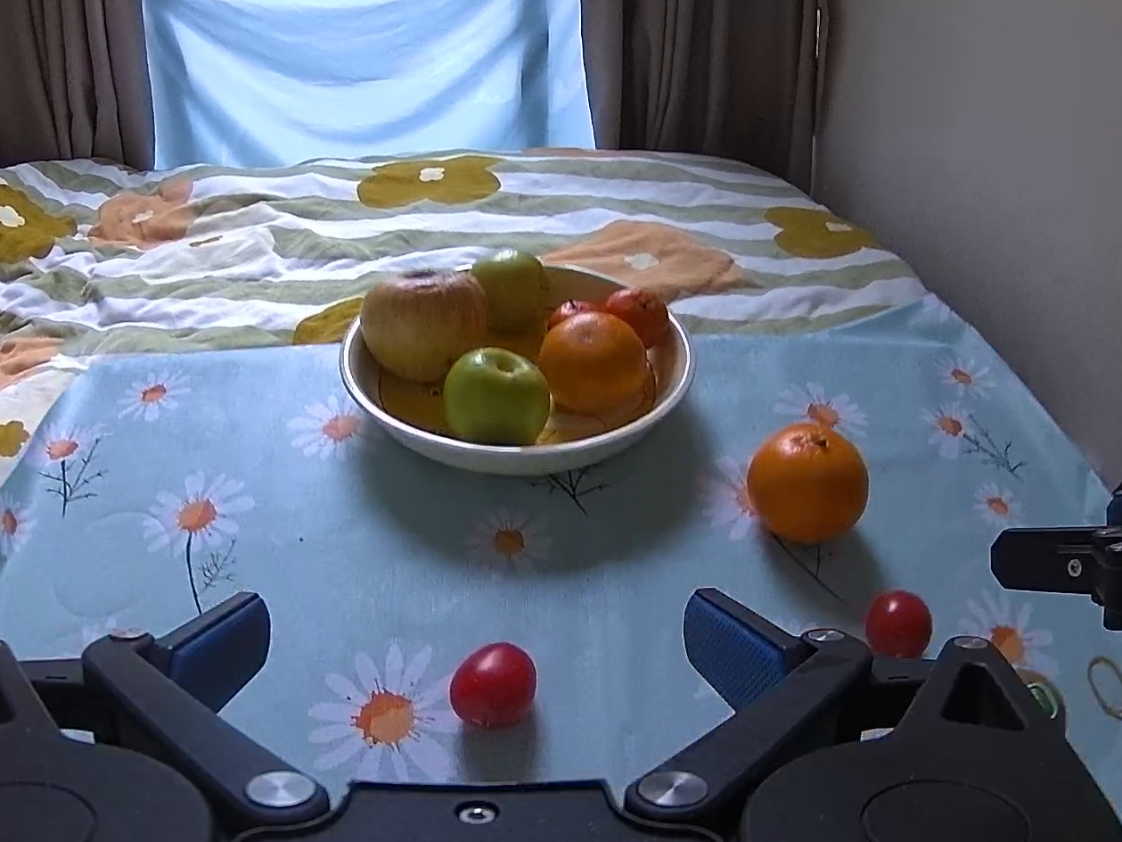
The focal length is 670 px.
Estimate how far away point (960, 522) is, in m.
0.30
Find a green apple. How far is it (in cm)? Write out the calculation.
Position in the image: (495, 390)
Endpoints: (443, 396), (550, 396)
Span in the image = 550 − 443 = 107 px
Physical span ≈ 5.2 cm
Distance = focal length × physical span ÷ span in the image = 670 × 5.2 ÷ 107 = 32.6 cm
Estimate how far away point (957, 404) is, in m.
0.38
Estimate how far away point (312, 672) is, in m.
0.26
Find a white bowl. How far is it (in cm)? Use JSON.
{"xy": [673, 362], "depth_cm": 37.4}
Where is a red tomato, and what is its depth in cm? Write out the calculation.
Position in the image: (495, 684)
Endpoints: (450, 685), (536, 685)
Span in the image = 536 − 450 = 86 px
Physical span ≈ 3.1 cm
Distance = focal length × physical span ÷ span in the image = 670 × 3.1 ÷ 86 = 24.2 cm
